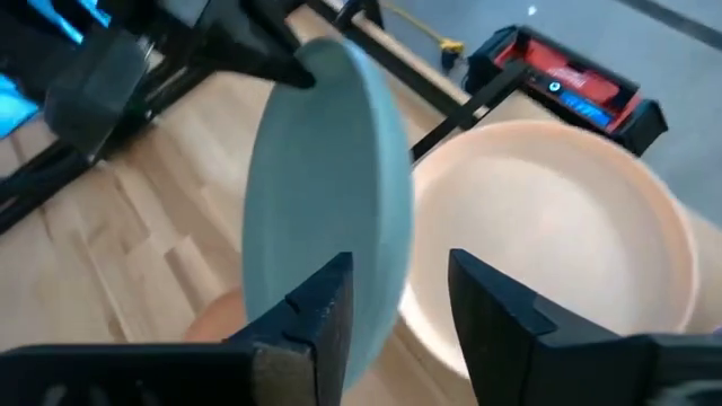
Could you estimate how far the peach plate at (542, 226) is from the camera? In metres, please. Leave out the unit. 0.268
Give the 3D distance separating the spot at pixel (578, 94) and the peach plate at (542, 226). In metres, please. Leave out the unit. 0.866
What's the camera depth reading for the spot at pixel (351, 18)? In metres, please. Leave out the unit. 0.558
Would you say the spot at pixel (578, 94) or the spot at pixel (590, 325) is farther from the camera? spot at pixel (578, 94)
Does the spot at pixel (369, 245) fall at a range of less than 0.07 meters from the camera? Nope
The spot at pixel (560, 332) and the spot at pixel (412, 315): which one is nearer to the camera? spot at pixel (560, 332)
